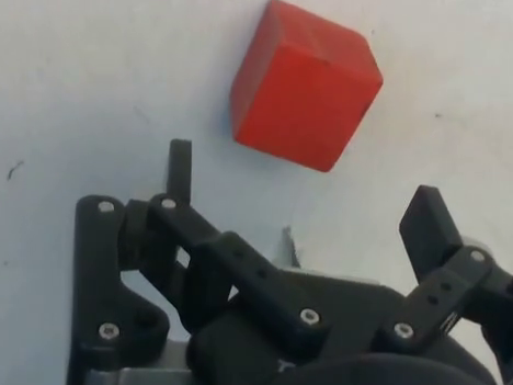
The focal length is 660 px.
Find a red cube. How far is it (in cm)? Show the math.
Pixel: (306, 85)
Edges: (276, 156), (333, 23)
Apparent size = √((333 − 276)² + (156 − 23)²) = 145 px
Physical size ≈ 6.6 cm
Depth = focal length × physical size ÷ apparent size = 660 × 6.6 ÷ 145 = 30.0 cm
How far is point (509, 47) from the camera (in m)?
0.321
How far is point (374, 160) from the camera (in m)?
0.361
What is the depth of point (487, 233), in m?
0.393
